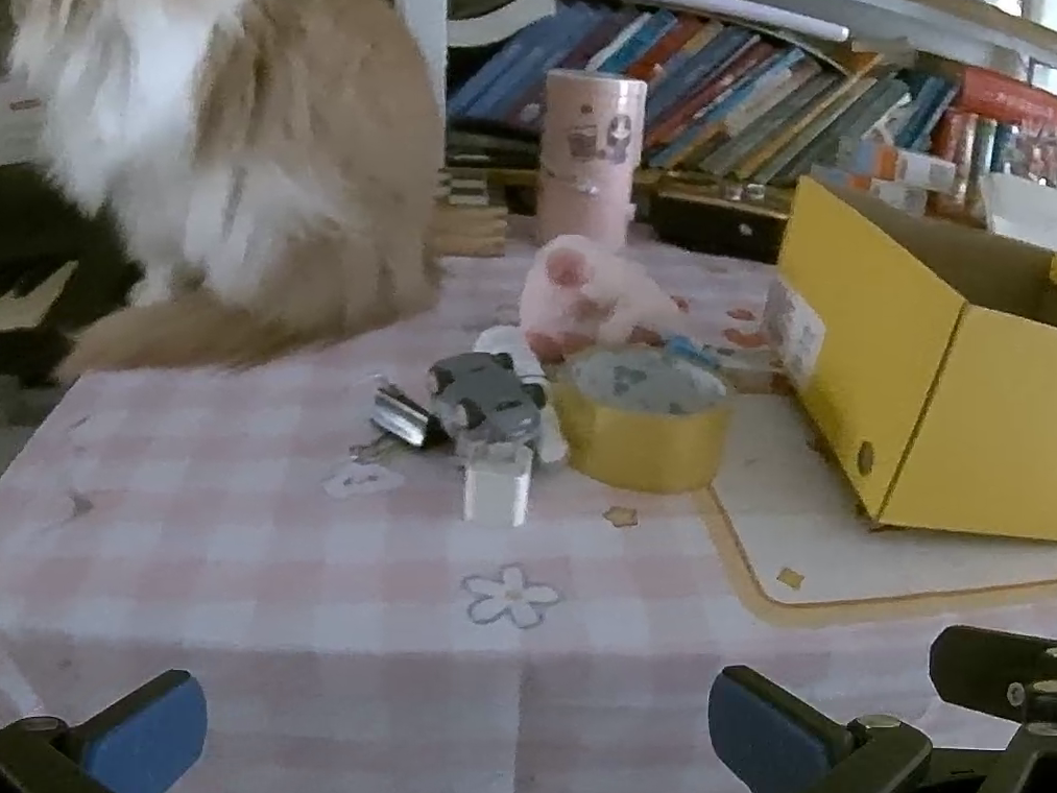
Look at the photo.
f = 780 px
Pushing the cardboard box located at (976, 382) from its left side in the image, would it travel toward the middle or the edge of the photo? -> the edge
If a tool must reach the grey toy car located at (483, 401) from the side facing the long-haired cat located at (250, 113), is that left or right, from the camera's view? -> left
To push the cardboard box located at (976, 382) off the nearer of the photo's left and right edges, which side of it do I poke, right or left? -> left
Would swinging the camera left bring the long-haired cat located at (250, 113) closer to the middle of the image? -> yes
If the photo were flipped upside down, which of the grey toy car located at (483, 401) or the long-haired cat located at (250, 113) would end up nearer the top edge? -> the grey toy car
